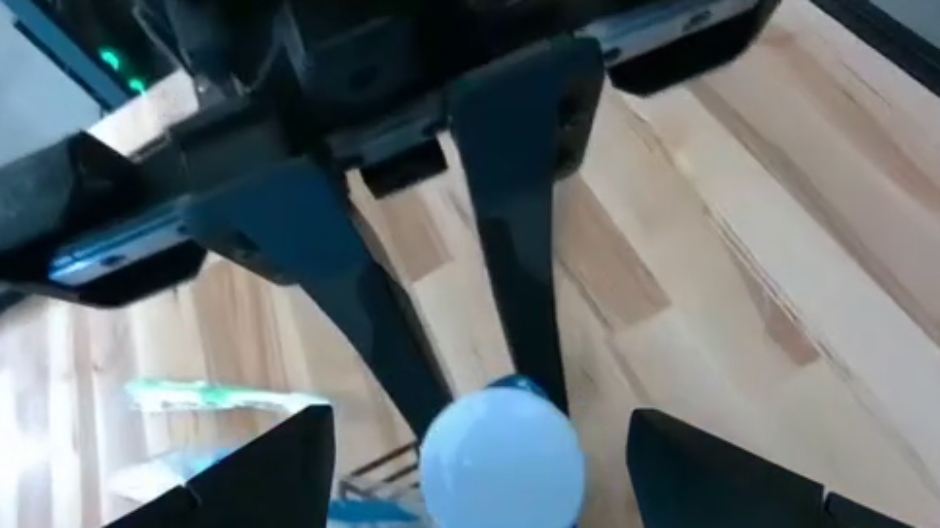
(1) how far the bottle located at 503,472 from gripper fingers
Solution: The gap is 2.7 centimetres.
